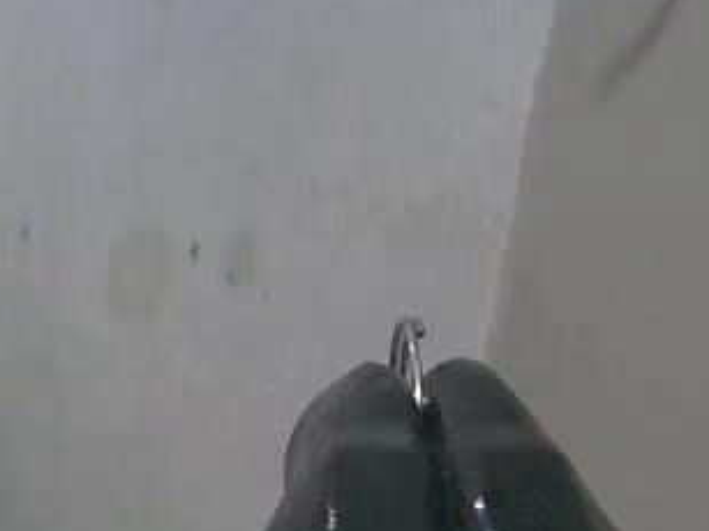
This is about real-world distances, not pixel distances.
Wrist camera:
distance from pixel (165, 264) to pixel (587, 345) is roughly 24.1 centimeters
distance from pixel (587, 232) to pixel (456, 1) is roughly 8.1 centimeters
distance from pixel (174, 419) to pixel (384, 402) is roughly 35.9 centimeters
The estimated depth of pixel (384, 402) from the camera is 8.5 centimeters.
